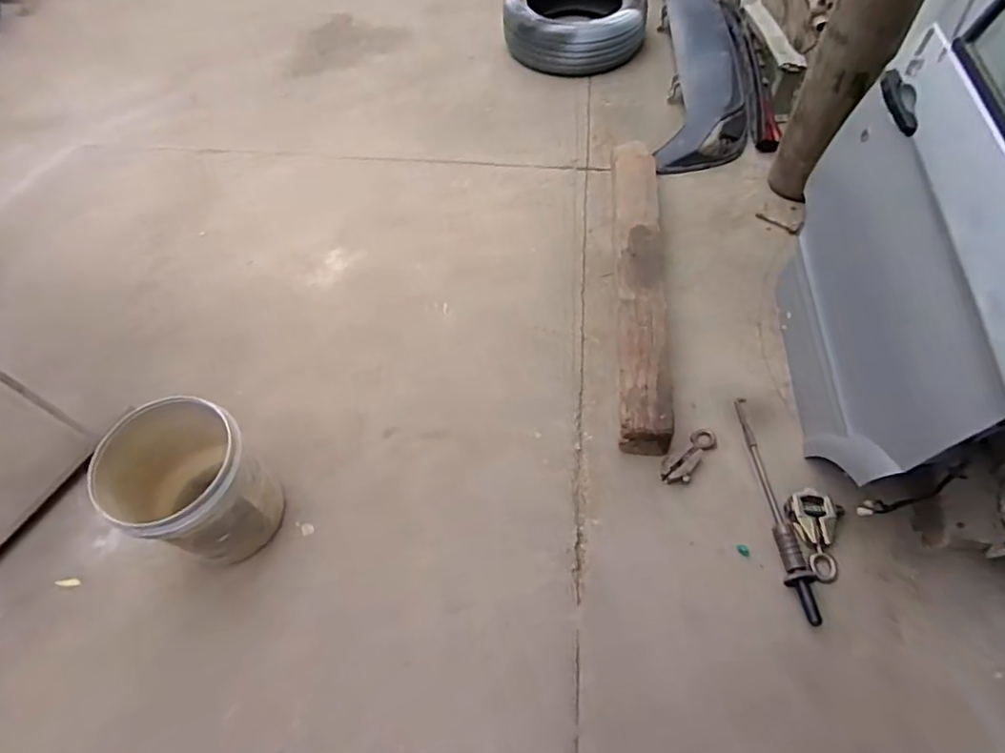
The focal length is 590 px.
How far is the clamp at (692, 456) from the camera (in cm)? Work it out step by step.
Opposite edges: (710, 430), (668, 484)
Actual size ≈ 18.0 cm
Size in pixels = √((710 - 668)² + (484 - 430)²) = 68 px
Depth = focal length × actual size / size in pixels = 590 × 18.0 / 68 = 156.2 cm
